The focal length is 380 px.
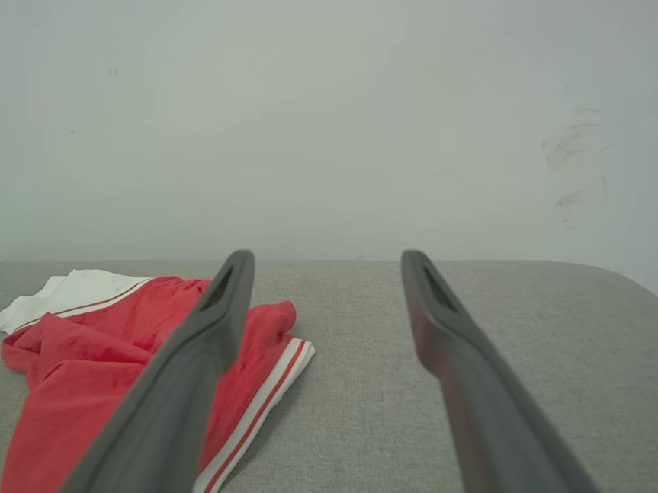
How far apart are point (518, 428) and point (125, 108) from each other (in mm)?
713

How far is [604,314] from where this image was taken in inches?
14.34

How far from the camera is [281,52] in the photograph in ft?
1.832

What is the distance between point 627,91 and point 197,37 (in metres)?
0.660

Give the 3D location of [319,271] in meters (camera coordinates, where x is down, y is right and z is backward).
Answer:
(0.031, -0.013, -0.462)

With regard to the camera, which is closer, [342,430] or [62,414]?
[62,414]

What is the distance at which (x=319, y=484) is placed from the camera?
0.217 meters

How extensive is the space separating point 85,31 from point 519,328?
735 mm

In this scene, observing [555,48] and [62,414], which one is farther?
[555,48]

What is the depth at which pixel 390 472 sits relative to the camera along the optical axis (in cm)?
22.4

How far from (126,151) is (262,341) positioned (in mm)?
541

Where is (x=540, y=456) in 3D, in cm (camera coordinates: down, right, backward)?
(3.2, 3.2, -5.6)

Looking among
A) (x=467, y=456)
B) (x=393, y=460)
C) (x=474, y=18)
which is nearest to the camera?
(x=467, y=456)

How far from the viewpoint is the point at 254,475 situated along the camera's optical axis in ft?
0.727

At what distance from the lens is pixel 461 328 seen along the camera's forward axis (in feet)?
0.254

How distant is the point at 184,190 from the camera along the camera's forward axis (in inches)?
25.98

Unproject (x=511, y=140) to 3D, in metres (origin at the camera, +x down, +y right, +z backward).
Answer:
(-0.169, 0.289, -0.587)

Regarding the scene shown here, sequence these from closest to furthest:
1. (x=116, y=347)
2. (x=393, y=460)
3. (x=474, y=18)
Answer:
(x=393, y=460) < (x=116, y=347) < (x=474, y=18)

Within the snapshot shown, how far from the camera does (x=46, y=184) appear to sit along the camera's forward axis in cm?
67.6

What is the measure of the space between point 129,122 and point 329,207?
369 millimetres

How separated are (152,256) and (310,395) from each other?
0.564 meters

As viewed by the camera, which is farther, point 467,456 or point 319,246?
point 319,246

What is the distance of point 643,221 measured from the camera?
0.624 m
